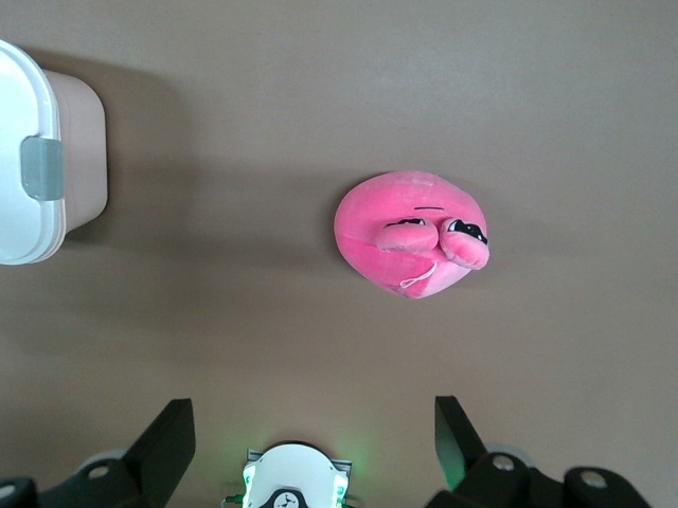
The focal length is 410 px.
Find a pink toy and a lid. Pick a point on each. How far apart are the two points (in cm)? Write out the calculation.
Pink toy: at (410, 230), depth ≈ 39.5 cm
Lid: at (32, 159), depth ≈ 42.0 cm
Offset across the image ≈ 39.4 cm
Depth offset = 42.0 - 39.5 = 2.5 cm
Total distance = √(offset across the image² + depth offset²) = √(39.4² + 2.5²) = 39.5 cm
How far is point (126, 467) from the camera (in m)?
0.111
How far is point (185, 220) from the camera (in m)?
0.598
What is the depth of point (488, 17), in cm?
49.4
